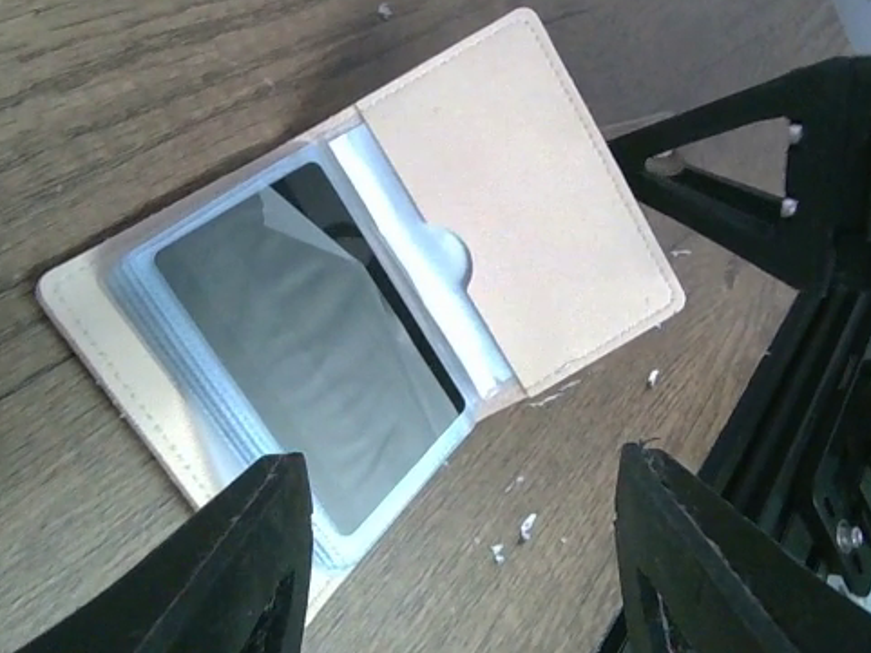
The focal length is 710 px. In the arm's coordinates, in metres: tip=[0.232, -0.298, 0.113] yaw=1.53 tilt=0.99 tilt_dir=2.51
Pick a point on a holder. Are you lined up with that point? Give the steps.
Holder: pixel (526, 221)
Going straight down, the gripper lands at: (197, 488)
Offset right in the picture ≈ 0.074 m
Offset up in the picture ≈ 0.073 m
Picture right, in the arm's axes = (cos(yaw), sin(yaw)) = (cos(1.53), sin(1.53)) = (0.041, 0.999)
Picture up, in the arm's axes = (-sin(yaw), cos(yaw)) = (-0.999, 0.041)
Move = offset right × picture right + offset up × picture up = 0.074 × (0.041, 0.999) + 0.073 × (-0.999, 0.041) = (-0.070, 0.077) m
Target = tip + move = (0.232, -0.298) + (-0.070, 0.077) = (0.162, -0.221) m
Distance to move = √((-0.070)² + 0.077²) = 0.104 m
Lined up (within 0.02 m)? 0.104 ≥ 0.02, so no
